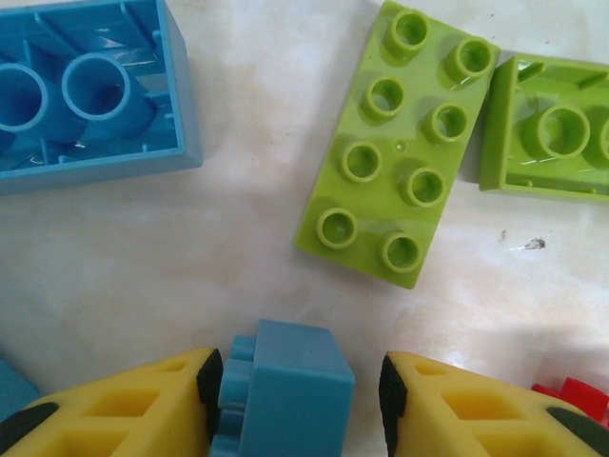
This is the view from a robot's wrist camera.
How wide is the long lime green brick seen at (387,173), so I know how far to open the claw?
Approximately 3.0cm

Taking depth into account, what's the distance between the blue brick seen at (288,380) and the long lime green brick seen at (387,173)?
Approximately 5.1cm

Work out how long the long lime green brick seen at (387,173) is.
Approximately 6.2cm

